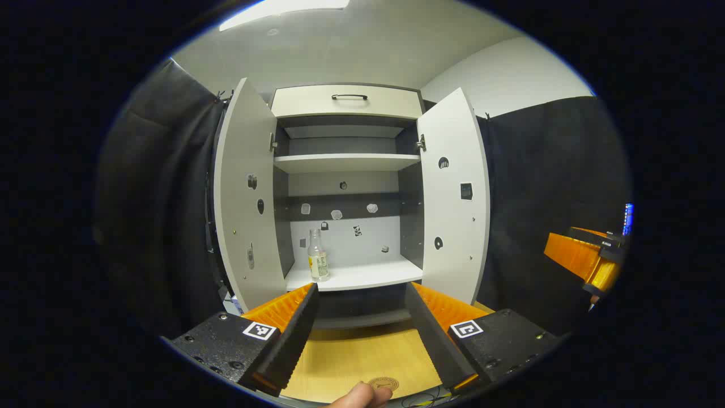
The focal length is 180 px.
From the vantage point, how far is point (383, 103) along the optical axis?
485mm

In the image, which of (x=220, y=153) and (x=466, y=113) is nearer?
(x=220, y=153)

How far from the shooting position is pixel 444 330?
0.070 m

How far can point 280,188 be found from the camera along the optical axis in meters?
0.590

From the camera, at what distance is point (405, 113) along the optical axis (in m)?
0.496

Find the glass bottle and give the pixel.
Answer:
[317,255]

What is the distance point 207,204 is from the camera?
2.066 feet

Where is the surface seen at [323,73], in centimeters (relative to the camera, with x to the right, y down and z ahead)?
(-45.7, -176.6, 152.7)

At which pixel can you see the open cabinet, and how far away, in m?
(346,102), 0.472 m

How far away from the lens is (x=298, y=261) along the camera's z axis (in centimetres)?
71.2

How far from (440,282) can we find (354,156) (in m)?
0.473

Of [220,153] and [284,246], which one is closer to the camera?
[220,153]

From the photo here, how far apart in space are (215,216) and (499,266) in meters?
1.401

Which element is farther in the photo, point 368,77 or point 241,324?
point 368,77

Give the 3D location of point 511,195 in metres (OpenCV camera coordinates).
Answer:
(0.937, -0.083, 0.856)

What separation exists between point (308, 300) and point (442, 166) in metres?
0.433

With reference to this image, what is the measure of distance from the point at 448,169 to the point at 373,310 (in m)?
0.612

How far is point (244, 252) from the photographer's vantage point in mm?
275

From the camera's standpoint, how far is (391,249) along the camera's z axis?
2.550 feet
